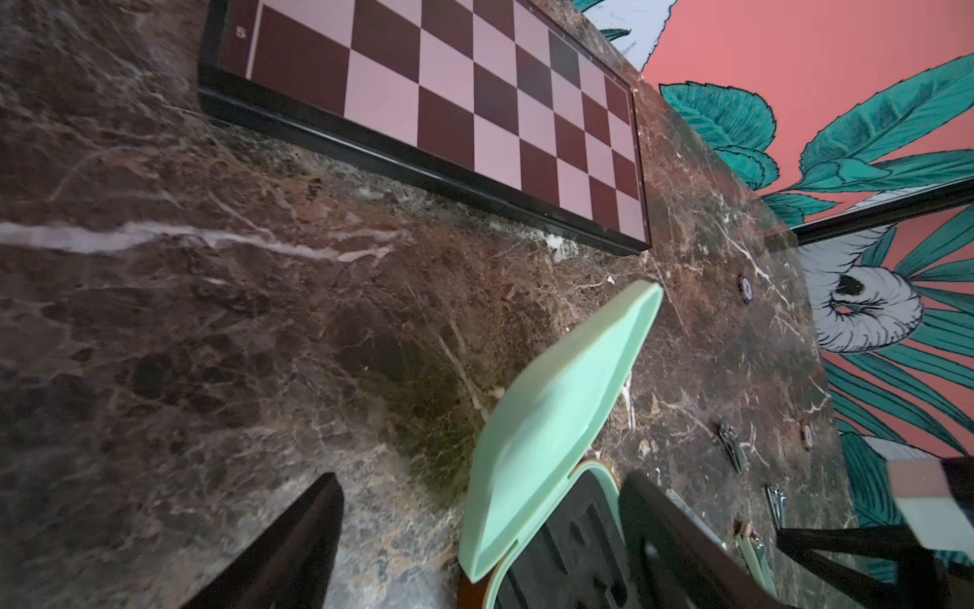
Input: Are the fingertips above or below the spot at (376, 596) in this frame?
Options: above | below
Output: above
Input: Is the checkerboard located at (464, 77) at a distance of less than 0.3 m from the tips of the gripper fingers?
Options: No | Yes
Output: Yes
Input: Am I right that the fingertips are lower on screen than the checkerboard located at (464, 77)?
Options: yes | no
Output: yes
